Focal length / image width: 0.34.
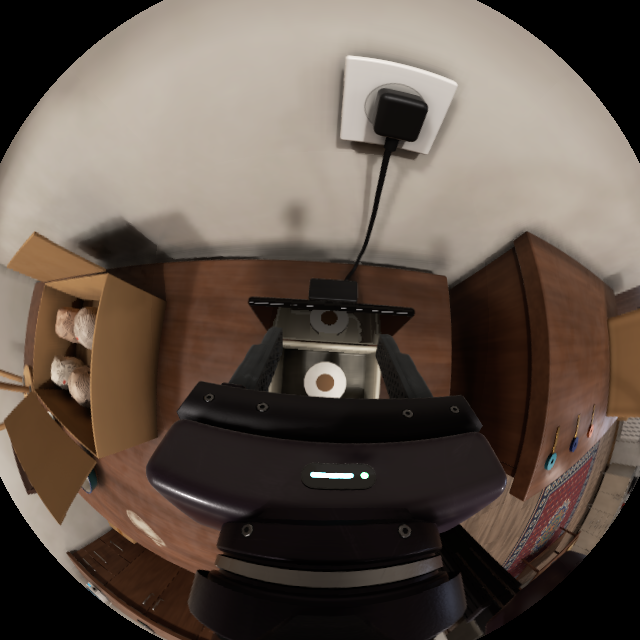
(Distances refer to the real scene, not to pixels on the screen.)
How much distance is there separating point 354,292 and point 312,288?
0.034 m

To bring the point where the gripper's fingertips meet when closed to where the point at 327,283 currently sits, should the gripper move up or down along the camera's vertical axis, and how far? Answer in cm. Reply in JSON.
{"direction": "up", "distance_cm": 4.7}

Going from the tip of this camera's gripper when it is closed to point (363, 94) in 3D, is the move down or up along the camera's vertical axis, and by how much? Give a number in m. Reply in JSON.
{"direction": "up", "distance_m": 0.185}

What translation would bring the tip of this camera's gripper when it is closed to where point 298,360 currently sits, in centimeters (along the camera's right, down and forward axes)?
(-4.1, 4.5, 16.4)

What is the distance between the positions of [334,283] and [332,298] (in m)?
0.014

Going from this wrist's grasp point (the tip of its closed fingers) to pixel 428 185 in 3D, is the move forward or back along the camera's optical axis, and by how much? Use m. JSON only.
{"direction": "forward", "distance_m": 0.035}

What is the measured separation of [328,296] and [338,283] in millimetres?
15

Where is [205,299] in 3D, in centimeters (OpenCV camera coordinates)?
(-20.9, -3.7, 35.3)

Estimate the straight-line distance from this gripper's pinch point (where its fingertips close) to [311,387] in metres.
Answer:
0.130

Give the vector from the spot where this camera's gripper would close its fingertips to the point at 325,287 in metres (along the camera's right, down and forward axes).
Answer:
(-0.003, -0.044, 0.010)

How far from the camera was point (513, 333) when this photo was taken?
0.856ft

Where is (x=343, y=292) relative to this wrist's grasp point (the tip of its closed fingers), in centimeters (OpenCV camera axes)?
(1.1, -3.9, 0.9)

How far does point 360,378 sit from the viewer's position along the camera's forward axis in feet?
1.051

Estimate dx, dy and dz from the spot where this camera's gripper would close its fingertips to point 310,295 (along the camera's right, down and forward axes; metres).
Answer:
(-0.016, -0.037, 0.008)

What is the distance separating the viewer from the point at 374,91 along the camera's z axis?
8.9 centimetres

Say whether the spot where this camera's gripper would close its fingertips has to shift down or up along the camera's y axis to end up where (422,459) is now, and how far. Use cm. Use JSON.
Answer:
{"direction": "down", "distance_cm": 2.3}

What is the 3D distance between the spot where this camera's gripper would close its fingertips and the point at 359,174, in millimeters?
190

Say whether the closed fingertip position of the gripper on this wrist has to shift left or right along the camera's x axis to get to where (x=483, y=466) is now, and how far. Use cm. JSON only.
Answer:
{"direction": "right", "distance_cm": 4.1}

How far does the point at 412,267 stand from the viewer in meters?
0.416

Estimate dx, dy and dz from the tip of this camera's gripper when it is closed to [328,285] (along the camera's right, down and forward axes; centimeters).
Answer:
(-0.1, -4.5, 1.1)
